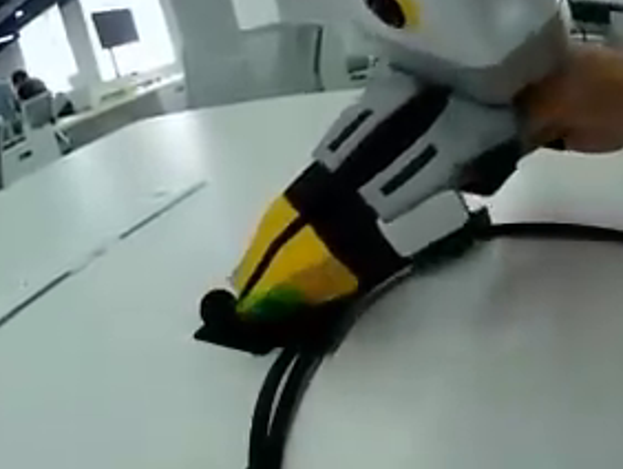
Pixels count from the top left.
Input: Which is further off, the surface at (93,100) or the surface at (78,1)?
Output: surface at (78,1)
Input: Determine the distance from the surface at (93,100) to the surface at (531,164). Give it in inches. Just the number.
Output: 120.3
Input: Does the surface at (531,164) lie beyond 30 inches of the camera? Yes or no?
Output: No.
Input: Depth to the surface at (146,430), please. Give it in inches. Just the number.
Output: 6.4
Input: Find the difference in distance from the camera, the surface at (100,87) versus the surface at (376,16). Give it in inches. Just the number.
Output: 106.8
